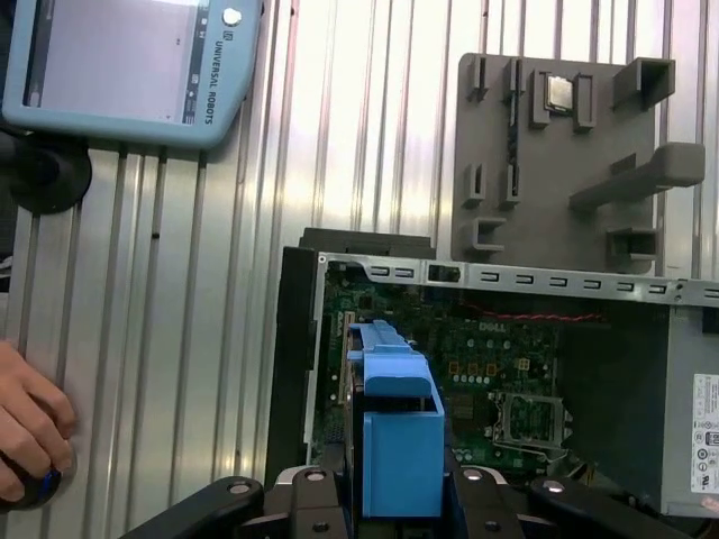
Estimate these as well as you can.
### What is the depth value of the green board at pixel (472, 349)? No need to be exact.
I'd say 43 cm.

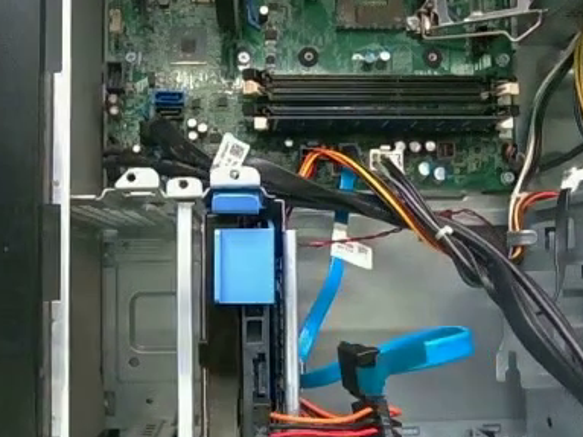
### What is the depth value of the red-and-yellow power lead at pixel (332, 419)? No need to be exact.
I'd say 22 cm.

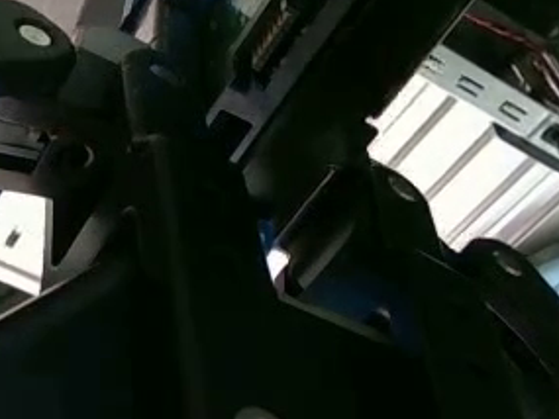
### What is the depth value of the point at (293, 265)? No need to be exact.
I'd say 13 cm.

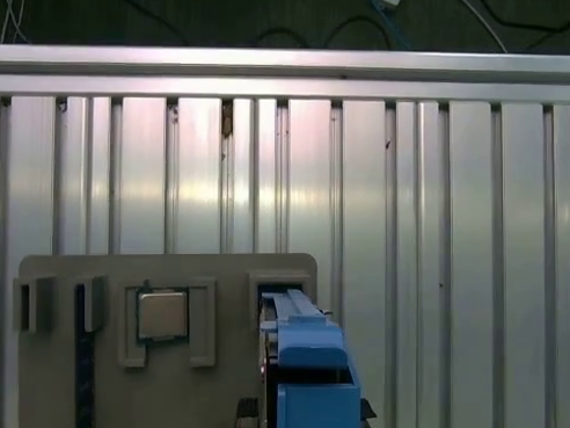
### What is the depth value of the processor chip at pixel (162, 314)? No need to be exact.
I'd say 30 cm.

